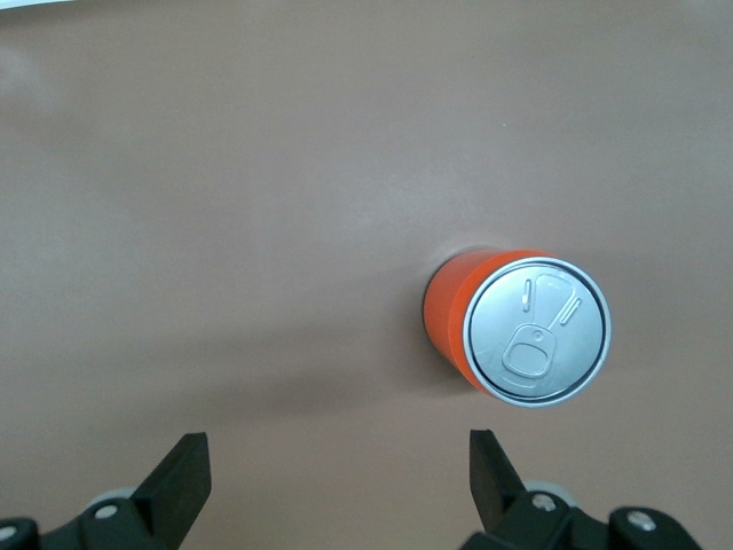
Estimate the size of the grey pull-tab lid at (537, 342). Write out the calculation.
Real span ≈ 16.1 cm
Endpoints: (537, 258), (537, 406)
Apparent span = 406 - 258 = 148 px
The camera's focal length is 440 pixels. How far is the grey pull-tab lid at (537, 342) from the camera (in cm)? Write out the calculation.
Depth = focal length · real span / apparent span = 440 · 16.1 / 148 = 47.9 cm
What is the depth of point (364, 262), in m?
0.662
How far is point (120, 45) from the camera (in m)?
0.631
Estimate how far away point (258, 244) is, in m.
0.654
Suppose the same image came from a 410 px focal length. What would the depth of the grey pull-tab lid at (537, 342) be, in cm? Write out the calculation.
Depth = focal length · real span / apparent span = 410 · 16.1 / 148 = 44.6 cm
